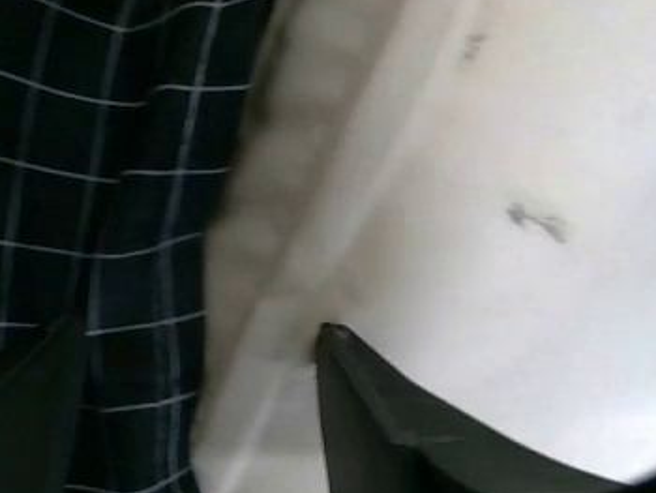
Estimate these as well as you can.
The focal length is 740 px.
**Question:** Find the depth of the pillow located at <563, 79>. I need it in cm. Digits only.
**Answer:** 14.6

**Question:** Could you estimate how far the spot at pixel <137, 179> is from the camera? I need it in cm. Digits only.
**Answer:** 13.7

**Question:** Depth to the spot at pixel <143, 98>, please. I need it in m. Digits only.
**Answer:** 0.136

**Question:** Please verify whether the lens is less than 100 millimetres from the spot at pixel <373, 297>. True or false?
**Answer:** False.

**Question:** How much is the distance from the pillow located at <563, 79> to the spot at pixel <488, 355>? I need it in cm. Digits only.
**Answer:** 5.8

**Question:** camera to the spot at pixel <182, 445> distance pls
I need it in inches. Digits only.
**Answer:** 6.0

